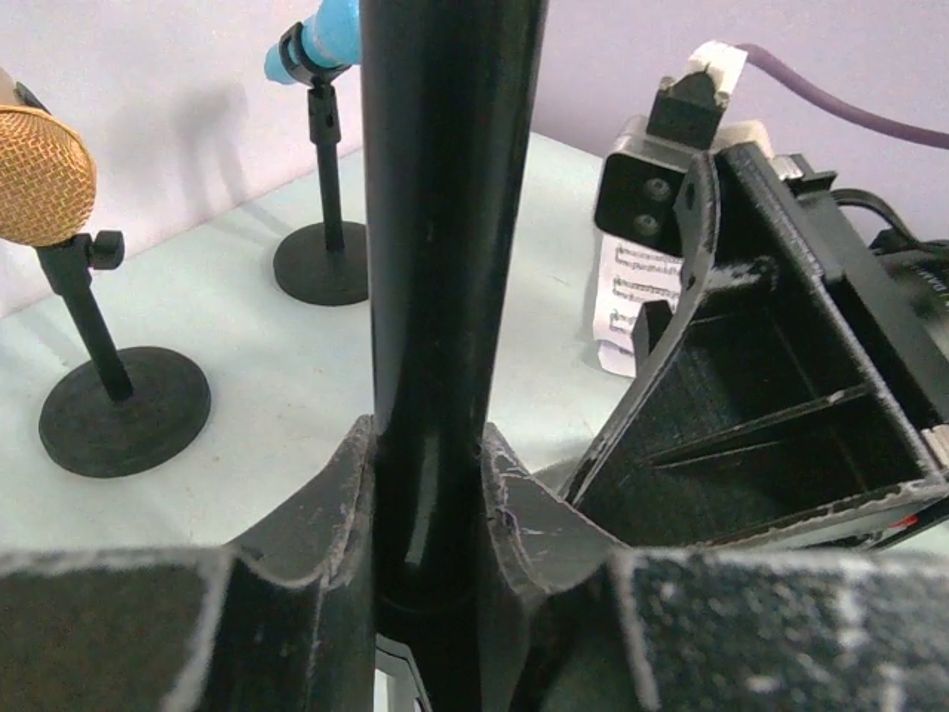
Q1. Nearer to the end effector: the light-blue toy microphone at (329, 28) or the tan microphone at (15, 162)?
A1. tan microphone

Q2. The round-based holder at (107, 438), left of the hand or right of it?
A2. left

Q3. Determine if the end effector, advanced 6 cm along its pointing direction, would still be short of the round-based holder at (107, 438). Write 1 for yes and 0 for no.
A3. 1

